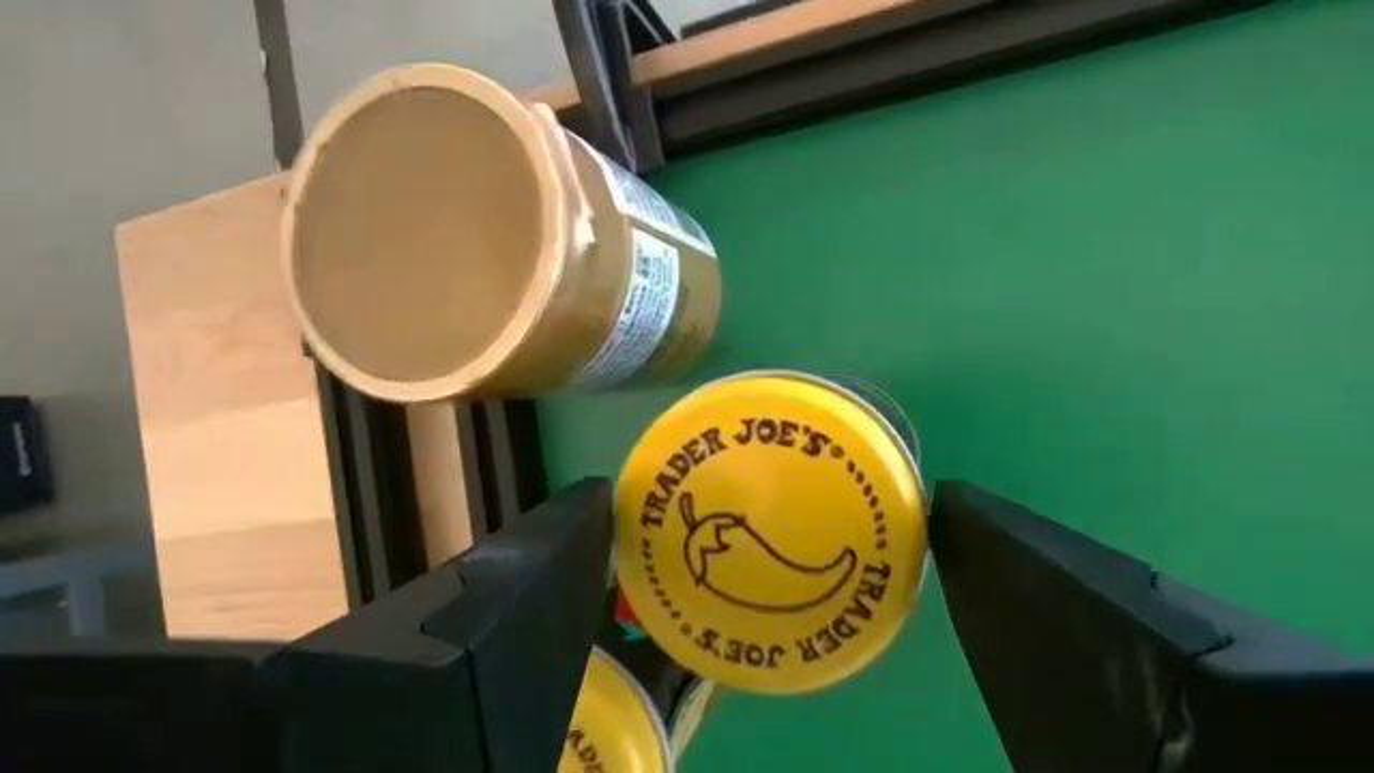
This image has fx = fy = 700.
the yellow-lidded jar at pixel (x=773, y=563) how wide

About 1.7 in.

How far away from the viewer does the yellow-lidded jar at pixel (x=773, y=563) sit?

About 3.9 in.

